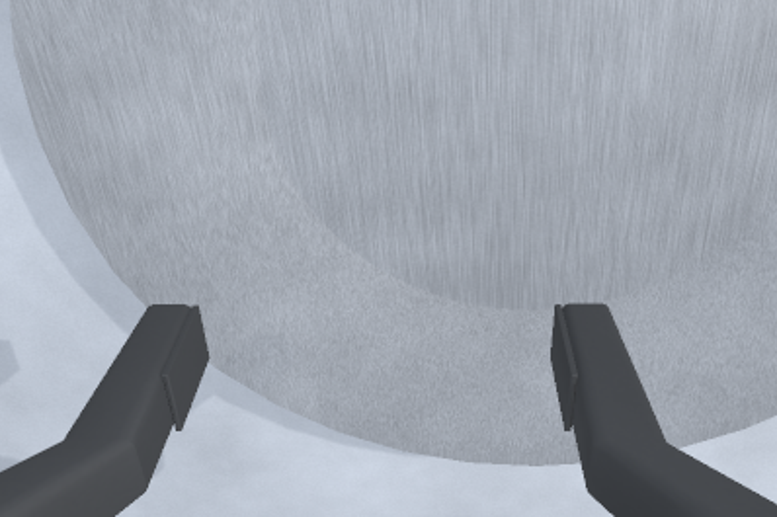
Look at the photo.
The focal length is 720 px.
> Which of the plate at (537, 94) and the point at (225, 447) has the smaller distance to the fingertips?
The plate.
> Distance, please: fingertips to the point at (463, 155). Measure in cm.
6.9 cm.
